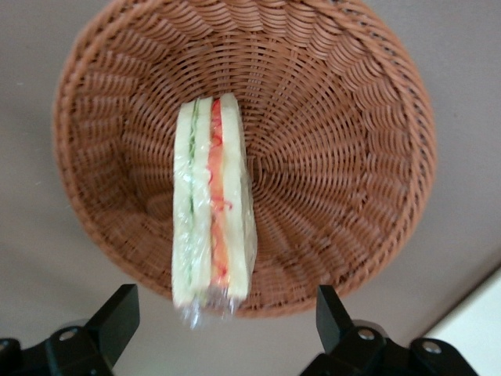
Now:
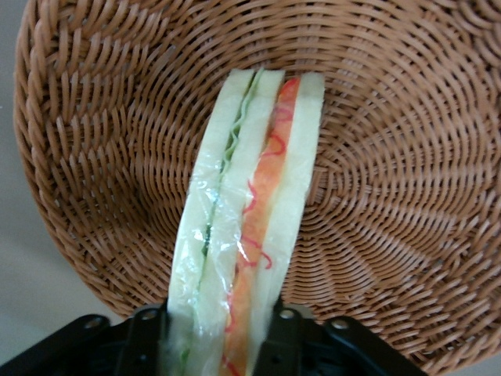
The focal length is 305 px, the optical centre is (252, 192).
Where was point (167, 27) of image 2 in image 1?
[138, 83]
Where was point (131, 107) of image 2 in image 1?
[123, 136]
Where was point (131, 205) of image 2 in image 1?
[133, 203]
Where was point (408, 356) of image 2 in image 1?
[338, 277]
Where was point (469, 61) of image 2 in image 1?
[325, 74]
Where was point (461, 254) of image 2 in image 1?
[362, 201]
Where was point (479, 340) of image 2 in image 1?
[375, 253]
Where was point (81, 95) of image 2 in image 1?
[91, 134]
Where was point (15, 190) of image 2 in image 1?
[52, 208]
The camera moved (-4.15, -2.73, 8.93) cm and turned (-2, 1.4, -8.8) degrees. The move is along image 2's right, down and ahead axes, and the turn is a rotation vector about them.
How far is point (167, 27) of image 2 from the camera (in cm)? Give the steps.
Match in image 1: (138, 83)
Lens distortion: small
With the camera's turn undone = (138, 83) rotated by (2, -1.4, 8.8) degrees = (147, 53)
Shift in y = 53 − 27 = 26 px
Pixels from centre = 53 − 192 = -139 px
Depth = (focal length × move down − pixels from centre × move ahead) ÷ shift = (305 × (-2.73) − (-139) × 8.93) ÷ 26 = (-832.65 − (-1241.27)) ÷ 26 = 408.62 ÷ 26 = 15.7 cm
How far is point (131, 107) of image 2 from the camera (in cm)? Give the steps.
Match in image 1: (123, 136)
Lens distortion: small
With the camera's turn undone = (123, 136) rotated by (2, -1.4, 8.8) degrees = (124, 104)
Shift in x = 124 − 131 = -7 px, too small to triangulate
Estimated depth ≈ 18.1 cm
